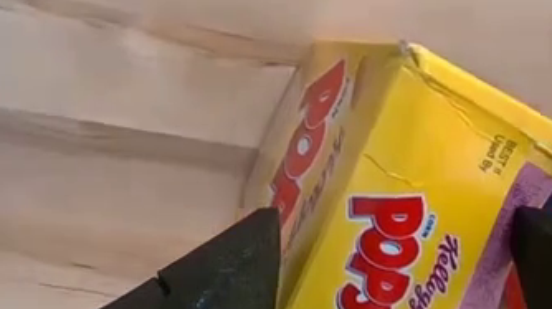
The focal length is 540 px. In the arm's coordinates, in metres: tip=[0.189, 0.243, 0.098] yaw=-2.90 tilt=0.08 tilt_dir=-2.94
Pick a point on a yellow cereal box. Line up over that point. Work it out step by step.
Yellow cereal box: pixel (405, 154)
Where the gripper would land: (406, 227)
Offset right in the image: about -0.002 m
Offset up in the image: about 0.018 m
Image right, in the arm's axes = (cos(yaw), sin(yaw)) = (cos(-2.90), sin(-2.90)) = (-0.971, -0.239)
Image up, in the arm's axes = (-sin(yaw), cos(yaw)) = (0.239, -0.971)
Move = offset right * image right + offset up * image up = -0.002 * (-0.971, -0.239) + 0.018 * (0.239, -0.971) = (0.006, -0.017) m
Goal = tip + move = (0.189, 0.243) + (0.006, -0.017) = (0.195, 0.226) m
Distance to move = sqrt(0.006^2 + (-0.017)^2) = 0.018 m
Lined up to begin with (within 0.02 m)? 0.018 < 0.02, so yes
